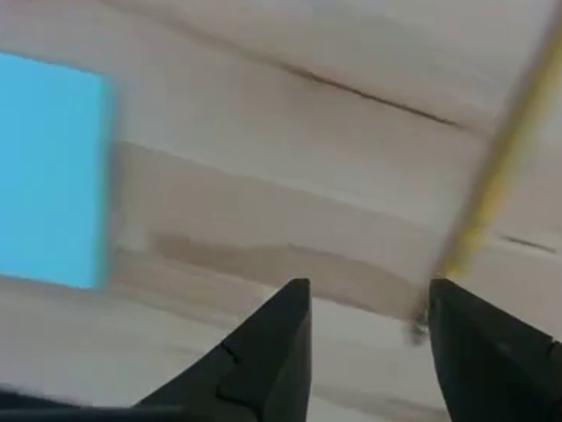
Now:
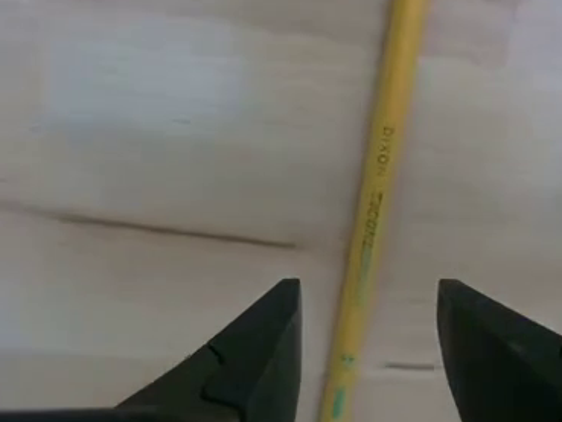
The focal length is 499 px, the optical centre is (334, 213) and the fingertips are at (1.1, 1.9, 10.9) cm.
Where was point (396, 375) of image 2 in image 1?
[514, 248]
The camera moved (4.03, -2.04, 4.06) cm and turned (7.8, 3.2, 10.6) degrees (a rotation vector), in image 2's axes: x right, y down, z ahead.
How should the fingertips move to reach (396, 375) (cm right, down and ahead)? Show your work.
Same point in image 1: (514, 248)
Lens distortion: small
With the camera's turn undone = (514, 248) rotated by (-7.8, -3.2, -10.6) degrees = (495, 284)
Parallax in x = 495 − 396 = 99 px
Pixels from centre = 495 − 334 = 161 px
Depth = (focal length × move right − pixels from centre × move ahead) ÷ parallax = (499 × 4.03 − 161 × 4.06) ÷ 99 = (2010.97 − 653.66) ÷ 99 = 1357.31 ÷ 99 = 13.7 cm
Right of the camera = (x − centre x) × depth ÷ focal length = (396 − 334) × 13.7 ÷ 499 = 1.7 cm
Down from the camera = (y − centre y) × depth ÷ focal length = (375 − 213) × 13.7 ÷ 499 = 4.4 cm
From the fingertips = (right, down, depth) − fingertips = (1.7, 4.4, 13.7) − (1.1, 1.9, 10.9) = (0.6, 2.5, 2.8) cm
Between the fingers? no
